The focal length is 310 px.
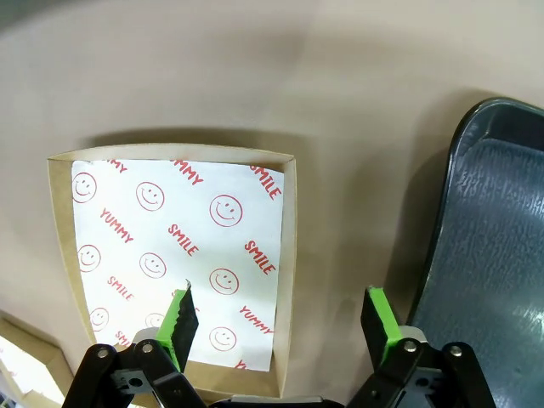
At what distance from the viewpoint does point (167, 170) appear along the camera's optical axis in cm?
15.6

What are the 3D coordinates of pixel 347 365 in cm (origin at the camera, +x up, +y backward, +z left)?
(-10.4, -18.6, -5.0)

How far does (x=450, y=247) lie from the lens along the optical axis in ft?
0.486

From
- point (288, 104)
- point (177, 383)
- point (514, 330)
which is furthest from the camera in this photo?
point (514, 330)

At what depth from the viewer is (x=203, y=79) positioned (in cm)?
14.0

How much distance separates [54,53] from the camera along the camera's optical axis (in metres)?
0.142

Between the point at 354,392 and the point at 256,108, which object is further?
the point at 354,392

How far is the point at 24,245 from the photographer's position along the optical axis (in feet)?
0.633

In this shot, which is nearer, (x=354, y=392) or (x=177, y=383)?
(x=177, y=383)

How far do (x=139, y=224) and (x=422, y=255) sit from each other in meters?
0.162

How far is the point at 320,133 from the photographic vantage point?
0.142 meters

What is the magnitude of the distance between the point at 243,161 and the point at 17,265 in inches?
9.05

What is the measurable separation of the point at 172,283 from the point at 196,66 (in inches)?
4.94

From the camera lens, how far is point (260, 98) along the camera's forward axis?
0.140 metres

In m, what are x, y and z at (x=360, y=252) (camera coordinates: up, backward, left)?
(-0.022, -0.159, -0.047)

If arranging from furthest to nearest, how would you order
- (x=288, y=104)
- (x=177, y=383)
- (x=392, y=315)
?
(x=288, y=104) → (x=392, y=315) → (x=177, y=383)

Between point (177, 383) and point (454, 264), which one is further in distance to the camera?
point (454, 264)

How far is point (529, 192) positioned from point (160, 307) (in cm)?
23.9

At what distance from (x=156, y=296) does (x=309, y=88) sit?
0.153 metres

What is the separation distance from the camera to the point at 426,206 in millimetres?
146

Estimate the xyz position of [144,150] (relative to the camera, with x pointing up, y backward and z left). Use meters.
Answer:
(0.031, -0.148, 0.067)

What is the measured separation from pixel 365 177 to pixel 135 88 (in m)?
0.129

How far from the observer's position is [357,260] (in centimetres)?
16.0
